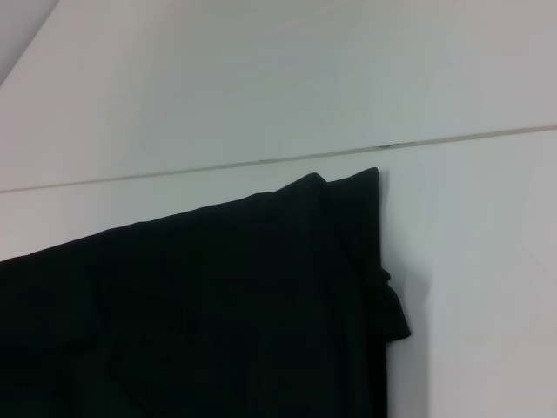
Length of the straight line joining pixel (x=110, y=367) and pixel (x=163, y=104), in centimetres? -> 31.5 cm
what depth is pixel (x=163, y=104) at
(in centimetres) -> 60.3 cm
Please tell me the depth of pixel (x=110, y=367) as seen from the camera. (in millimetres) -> 395 mm
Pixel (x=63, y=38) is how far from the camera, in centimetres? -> 88.2 cm
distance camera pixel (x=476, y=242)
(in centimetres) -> 32.4 cm
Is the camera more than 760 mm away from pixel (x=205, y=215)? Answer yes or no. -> no
